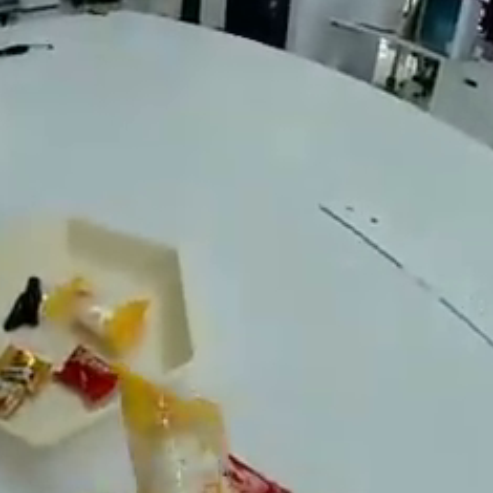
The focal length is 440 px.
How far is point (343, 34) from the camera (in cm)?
252.5
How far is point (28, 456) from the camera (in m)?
0.263
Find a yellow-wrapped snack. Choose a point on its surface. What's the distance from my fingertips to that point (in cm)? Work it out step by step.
Where the fingertips would meet: at (224, 491), depth ~ 12.8 cm
Yellow-wrapped snack: at (177, 435), depth ~ 12.7 cm
Ahead = object depth - fingertip depth = 12.7 - 12.8 = -0.1 cm
Right of the fingertips ~ -1.4 cm
Down from the fingertips ~ -1.8 cm
Straight-line distance = sqrt(ahead**2 + right**2 + down**2) = sqrt((-0.1)**2 + (-1.4)**2 + (-1.8)**2) = 2.3 cm
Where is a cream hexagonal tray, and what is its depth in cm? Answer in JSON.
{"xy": [51, 250], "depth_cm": 38.7}
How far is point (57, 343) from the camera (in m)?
0.322
